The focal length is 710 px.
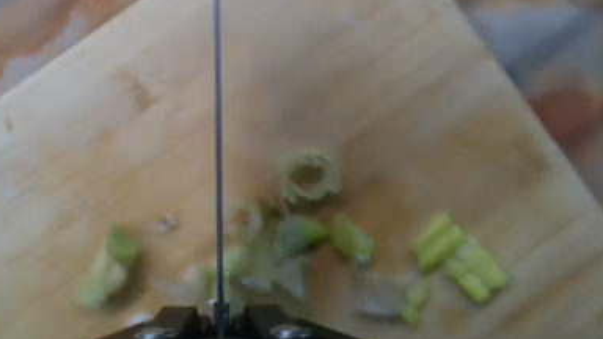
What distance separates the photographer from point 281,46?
291mm

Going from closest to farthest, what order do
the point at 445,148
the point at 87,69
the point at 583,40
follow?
the point at 87,69, the point at 445,148, the point at 583,40

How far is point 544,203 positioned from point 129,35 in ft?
0.611

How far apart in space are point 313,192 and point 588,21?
0.476 ft

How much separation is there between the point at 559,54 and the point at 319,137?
116 mm

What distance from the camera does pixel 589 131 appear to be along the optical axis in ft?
1.075

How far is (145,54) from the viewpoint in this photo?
284 millimetres

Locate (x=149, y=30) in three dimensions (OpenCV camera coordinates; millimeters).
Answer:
(-62, -57, 284)

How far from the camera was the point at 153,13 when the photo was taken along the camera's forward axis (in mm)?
284

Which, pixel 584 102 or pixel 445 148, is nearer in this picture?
pixel 445 148

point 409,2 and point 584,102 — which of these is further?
point 584,102

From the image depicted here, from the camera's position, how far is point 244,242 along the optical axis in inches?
11.62

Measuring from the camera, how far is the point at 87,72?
0.925 ft

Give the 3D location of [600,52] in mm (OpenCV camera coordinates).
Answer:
(131, -52, 326)

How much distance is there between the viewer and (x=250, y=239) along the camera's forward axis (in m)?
0.295

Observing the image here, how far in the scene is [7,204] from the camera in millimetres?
282

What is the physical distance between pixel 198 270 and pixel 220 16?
10.5 centimetres

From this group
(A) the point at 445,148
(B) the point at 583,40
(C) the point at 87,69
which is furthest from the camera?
(B) the point at 583,40

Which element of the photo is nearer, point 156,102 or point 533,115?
point 156,102

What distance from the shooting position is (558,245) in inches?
12.30

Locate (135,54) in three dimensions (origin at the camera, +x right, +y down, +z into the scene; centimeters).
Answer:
(-6.8, -4.7, 28.4)

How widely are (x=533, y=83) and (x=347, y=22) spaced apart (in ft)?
0.296

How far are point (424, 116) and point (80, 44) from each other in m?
0.146
